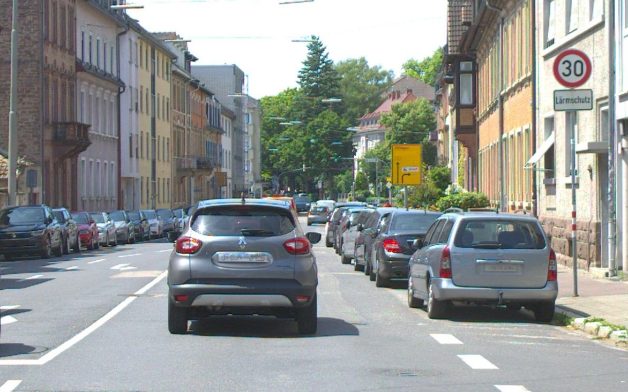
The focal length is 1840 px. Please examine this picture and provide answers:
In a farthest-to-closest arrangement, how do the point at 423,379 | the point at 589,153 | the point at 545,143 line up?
1. the point at 545,143
2. the point at 589,153
3. the point at 423,379

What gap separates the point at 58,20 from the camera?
79403 millimetres

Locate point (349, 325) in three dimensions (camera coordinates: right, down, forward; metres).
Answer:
(0.44, 1.63, 23.21)

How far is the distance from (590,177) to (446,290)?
14.5 m

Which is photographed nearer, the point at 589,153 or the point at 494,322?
the point at 494,322

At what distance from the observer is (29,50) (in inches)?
2824

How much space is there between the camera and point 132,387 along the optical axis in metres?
15.1

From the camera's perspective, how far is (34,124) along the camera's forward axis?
72.0 m

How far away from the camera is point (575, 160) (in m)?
41.4

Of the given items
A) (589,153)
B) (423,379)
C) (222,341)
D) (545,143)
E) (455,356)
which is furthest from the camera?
(545,143)

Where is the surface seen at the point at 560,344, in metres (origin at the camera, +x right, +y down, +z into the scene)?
(2.70, 1.61, 20.12)

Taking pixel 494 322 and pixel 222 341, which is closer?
pixel 222 341

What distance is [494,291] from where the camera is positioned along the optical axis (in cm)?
2377

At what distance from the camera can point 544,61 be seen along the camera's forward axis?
157ft

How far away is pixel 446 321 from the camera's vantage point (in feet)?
79.5

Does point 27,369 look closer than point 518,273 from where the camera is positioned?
Yes

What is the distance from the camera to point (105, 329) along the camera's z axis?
22.1 metres

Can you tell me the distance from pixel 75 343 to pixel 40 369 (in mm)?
2787

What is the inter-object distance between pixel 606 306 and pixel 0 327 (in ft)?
32.7

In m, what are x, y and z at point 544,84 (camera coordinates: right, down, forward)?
(5.89, -2.82, 47.21)

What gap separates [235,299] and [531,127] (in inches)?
1265

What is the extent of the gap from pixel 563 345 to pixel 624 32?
15.2m

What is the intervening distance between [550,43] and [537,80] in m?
2.23
